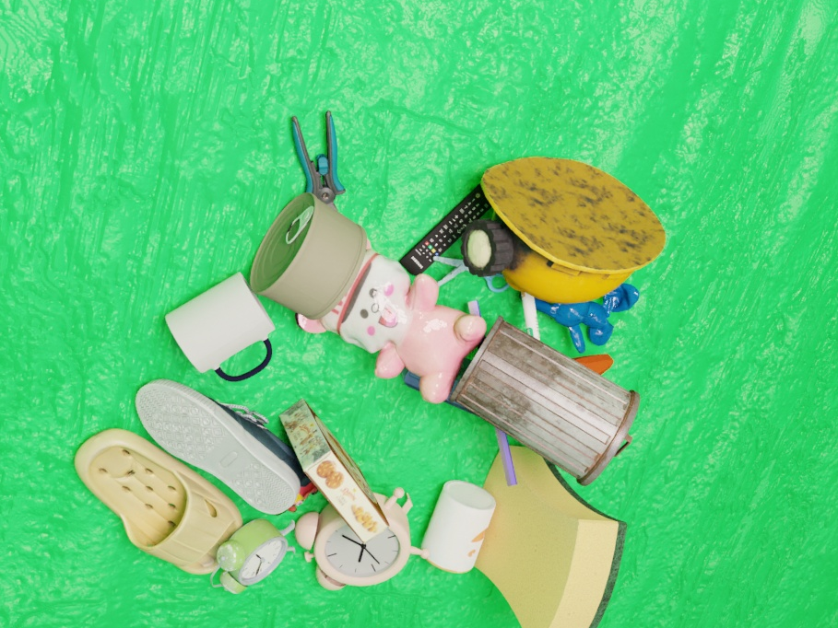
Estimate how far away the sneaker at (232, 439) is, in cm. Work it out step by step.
Edge pixels: (138, 389), (299, 493)
Actual size across the view ≈ 23.4 cm
Size in pixels = √((299 - 138)² + (493 - 389)²) = 192 px
Focal length ≈ 850 px
Depth = focal length · actual size / size in pixels = 850 · 23.4 / 192 = 103.6 cm
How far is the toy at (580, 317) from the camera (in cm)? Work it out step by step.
Edge pixels: (536, 310), (638, 291)
Actual size across the view ≈ 14.2 cm
Size in pixels = √((638 - 536)² + (310 - 291)²) = 104 px
Depth = focal length · actual size / size in pixels = 850 · 14.2 / 104 = 116.1 cm
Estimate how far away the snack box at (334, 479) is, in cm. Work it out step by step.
Edge pixels: (283, 411), (381, 532)
Actual size across the view ≈ 19.6 cm
Size in pixels = √((381 - 283)² + (532 - 411)²) = 156 px
Depth = focal length · actual size / size in pixels = 850 · 19.6 / 156 = 106.8 cm
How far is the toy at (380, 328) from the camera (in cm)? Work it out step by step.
Edge pixels: (297, 313), (439, 403)
Actual size across the view ≈ 20.2 cm
Size in pixels = √((439 - 297)² + (403 - 313)²) = 168 px
Depth = focal length · actual size / size in pixels = 850 · 20.2 / 168 = 102.2 cm
